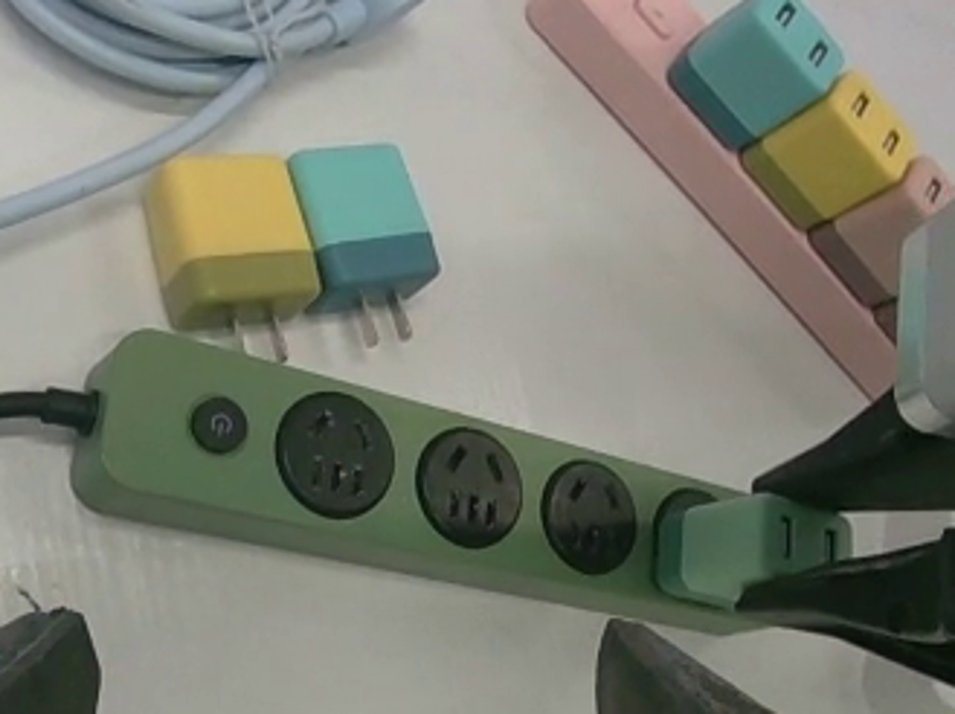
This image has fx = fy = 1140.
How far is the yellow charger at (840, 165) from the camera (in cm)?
42.3
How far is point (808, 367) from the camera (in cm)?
46.7
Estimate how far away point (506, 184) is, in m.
0.410
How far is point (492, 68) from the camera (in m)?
0.419
